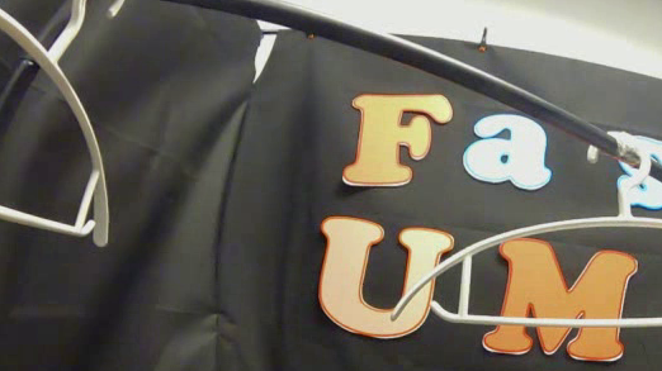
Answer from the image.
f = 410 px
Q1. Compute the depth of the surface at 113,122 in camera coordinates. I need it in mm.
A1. 697 millimetres

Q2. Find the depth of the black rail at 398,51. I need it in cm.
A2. 25.8 centimetres

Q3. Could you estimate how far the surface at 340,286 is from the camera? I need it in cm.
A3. 91.7 centimetres

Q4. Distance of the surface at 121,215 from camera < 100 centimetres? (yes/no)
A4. Yes

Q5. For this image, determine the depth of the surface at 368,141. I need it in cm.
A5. 107.8 centimetres

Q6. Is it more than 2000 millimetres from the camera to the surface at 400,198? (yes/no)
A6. No

